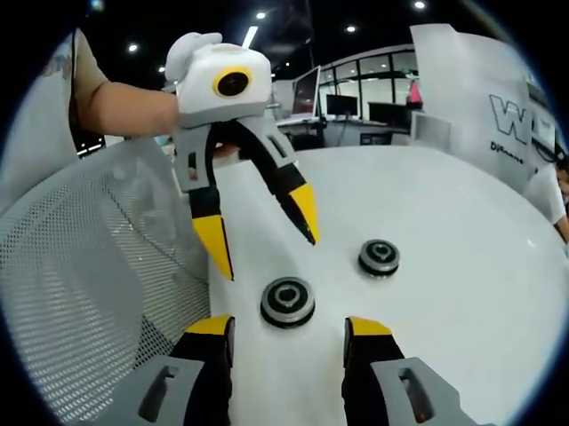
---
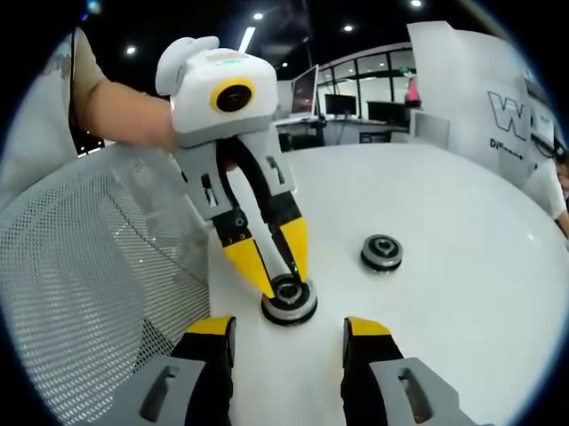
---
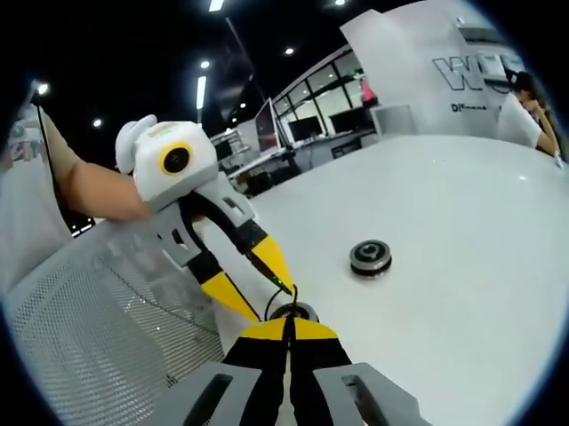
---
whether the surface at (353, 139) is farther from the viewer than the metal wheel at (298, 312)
Yes
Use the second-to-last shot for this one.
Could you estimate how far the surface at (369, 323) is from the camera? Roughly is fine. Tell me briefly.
Its depth is about 0.1 m.
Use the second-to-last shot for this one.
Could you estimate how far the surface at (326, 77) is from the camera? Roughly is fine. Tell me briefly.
It's roughly 3.5 m from the lens.
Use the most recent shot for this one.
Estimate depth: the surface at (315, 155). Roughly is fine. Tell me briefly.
Roughly 2.1 m.
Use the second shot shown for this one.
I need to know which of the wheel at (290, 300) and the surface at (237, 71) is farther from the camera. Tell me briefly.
The wheel at (290, 300) is the farther one.
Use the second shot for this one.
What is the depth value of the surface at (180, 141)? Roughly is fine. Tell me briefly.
I'd estimate 0.1 m.
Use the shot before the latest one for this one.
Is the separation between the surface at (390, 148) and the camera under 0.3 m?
No
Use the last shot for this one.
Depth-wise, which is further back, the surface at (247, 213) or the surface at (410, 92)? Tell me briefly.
The surface at (410, 92) is further away.
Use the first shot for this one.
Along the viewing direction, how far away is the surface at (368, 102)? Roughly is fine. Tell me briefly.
Maybe 3.0 m.
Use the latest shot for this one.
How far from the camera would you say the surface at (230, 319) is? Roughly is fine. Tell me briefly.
I'd say 0.2 m.
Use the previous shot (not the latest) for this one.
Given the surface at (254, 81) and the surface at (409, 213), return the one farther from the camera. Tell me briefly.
The surface at (409, 213) is the more distant one.
